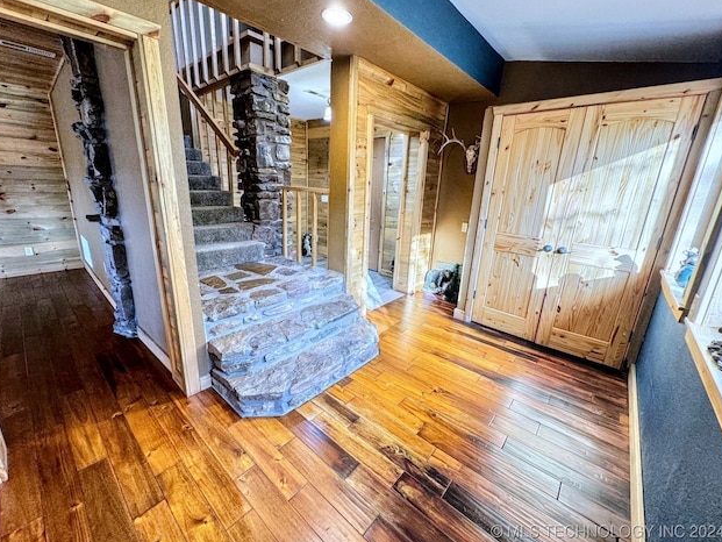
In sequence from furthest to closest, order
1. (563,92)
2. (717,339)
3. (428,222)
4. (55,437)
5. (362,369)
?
(428,222), (563,92), (362,369), (55,437), (717,339)

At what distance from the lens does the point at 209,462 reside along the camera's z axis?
153 centimetres

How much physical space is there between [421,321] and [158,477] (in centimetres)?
248

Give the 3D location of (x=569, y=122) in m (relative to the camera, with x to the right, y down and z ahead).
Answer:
(1.63, -1.16, 2.35)

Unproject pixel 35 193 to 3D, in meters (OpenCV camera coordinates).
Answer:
(-4.52, -1.07, 4.05)

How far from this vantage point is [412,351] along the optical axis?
8.68 feet

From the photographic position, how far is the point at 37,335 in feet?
8.59

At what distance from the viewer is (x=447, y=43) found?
2123mm

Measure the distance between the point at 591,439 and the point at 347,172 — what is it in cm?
250

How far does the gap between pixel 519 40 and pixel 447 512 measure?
3.33 m

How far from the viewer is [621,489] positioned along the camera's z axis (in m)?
1.50

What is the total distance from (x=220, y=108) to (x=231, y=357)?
3.54m

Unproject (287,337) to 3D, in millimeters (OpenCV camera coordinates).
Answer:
(-537, 490, 2170)

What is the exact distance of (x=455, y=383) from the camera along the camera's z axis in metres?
2.25

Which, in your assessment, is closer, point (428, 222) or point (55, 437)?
point (55, 437)

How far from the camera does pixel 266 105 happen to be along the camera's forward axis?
3106 millimetres

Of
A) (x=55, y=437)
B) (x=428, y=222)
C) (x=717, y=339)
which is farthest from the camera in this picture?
(x=428, y=222)

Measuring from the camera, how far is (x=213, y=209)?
3.33 m

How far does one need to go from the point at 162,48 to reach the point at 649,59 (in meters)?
3.49

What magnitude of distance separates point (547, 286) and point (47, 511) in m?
3.42

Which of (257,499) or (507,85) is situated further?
(507,85)

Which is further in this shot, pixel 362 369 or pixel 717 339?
pixel 362 369

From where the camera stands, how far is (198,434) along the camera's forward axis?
1.70m
